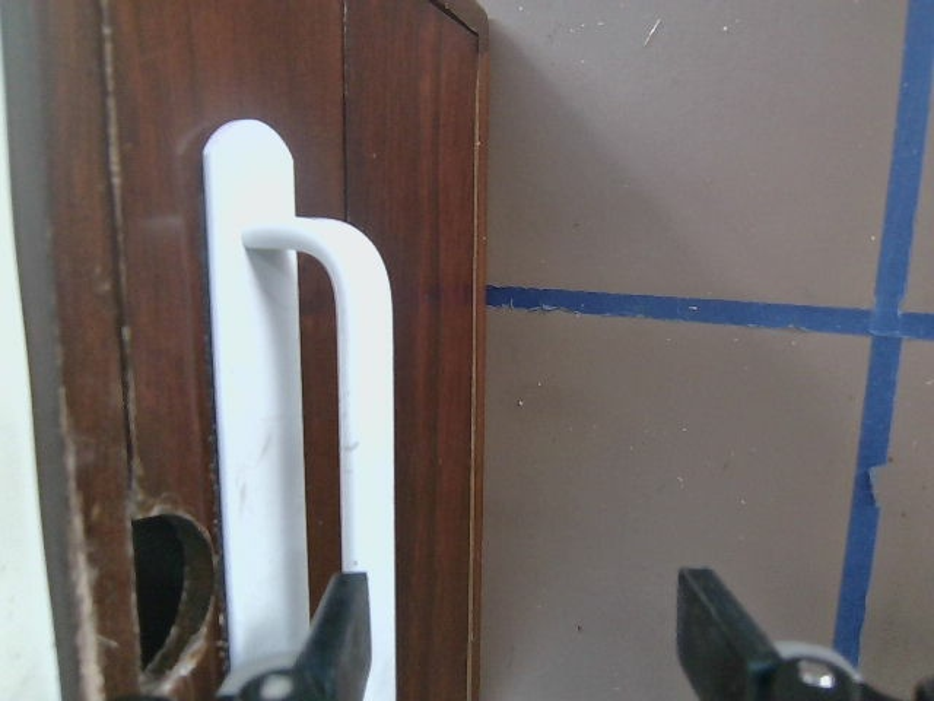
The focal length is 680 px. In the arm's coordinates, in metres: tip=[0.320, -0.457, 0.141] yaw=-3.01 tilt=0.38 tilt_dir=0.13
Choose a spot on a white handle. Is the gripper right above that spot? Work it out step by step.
White handle: at (257, 232)
Where the gripper would land: (625, 450)
Offset right in the image: about -0.051 m
Offset up in the image: about 0.086 m
Image right, in the arm's axes = (cos(yaw), sin(yaw)) = (cos(-3.01), sin(-3.01)) = (-0.991, -0.131)
Image up, in the arm's axes = (-sin(yaw), cos(yaw)) = (0.131, -0.991)
Move = offset right * image right + offset up * image up = -0.051 * (-0.991, -0.131) + 0.086 * (0.131, -0.991) = (0.062, -0.079) m
Goal = tip + move = (0.320, -0.457) + (0.062, -0.079) = (0.382, -0.536) m
Length of the move = sqrt(0.062^2 + (-0.079)^2) = 0.100 m
Lined up (within 0.02 m)? 0.100 >= 0.02, so no
